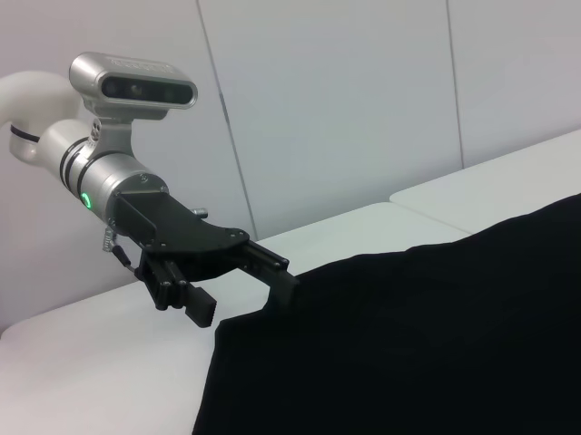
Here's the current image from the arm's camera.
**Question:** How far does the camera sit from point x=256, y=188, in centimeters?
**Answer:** 89.9 cm

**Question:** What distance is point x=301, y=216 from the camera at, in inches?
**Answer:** 36.9 in

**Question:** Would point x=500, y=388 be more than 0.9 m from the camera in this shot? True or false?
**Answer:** False

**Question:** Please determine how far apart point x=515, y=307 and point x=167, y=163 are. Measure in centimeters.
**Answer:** 54.5 cm

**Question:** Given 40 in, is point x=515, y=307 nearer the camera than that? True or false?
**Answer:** True

